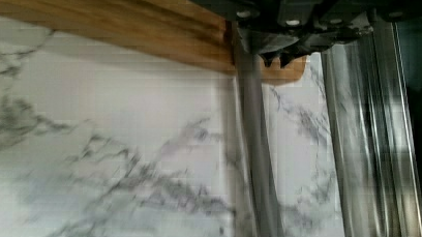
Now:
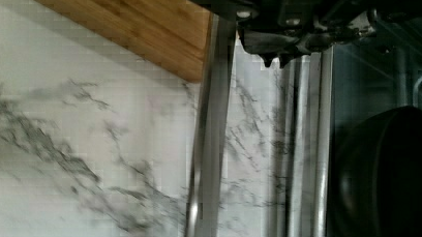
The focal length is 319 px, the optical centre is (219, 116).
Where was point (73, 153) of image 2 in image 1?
[210, 196]
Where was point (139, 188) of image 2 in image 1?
hidden
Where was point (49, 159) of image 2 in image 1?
[193, 211]
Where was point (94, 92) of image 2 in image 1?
[209, 127]
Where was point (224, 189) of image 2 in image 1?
[325, 181]
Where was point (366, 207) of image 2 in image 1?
out of view
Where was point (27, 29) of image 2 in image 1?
[139, 82]
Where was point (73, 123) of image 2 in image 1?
[202, 166]
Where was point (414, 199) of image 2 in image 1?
out of view
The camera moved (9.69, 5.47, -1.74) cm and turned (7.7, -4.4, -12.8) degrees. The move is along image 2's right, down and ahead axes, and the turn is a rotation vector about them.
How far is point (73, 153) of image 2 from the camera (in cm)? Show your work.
Same point in image 1: (210, 196)
Lens distortion: small
Corrected for the turn = (210, 196) rotated by (-7.7, 4.4, 12.8) degrees = (211, 242)
Disparity in x = 211 - 73 = 138 px
Pixels from centre = 211 - 219 = -8 px
Depth = (focal length · move right - pixels from centre · move ahead) / disparity = (319 · 9.69 - (-8) · (-1.74)) / 138 = (3091.11 - 13.92) / 138 = 3077.19 / 138 = 22.3 cm
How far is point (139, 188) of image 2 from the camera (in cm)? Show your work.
Same point in image 1: hidden, so can't triangulate
Estimated depth ≈ 25.0 cm
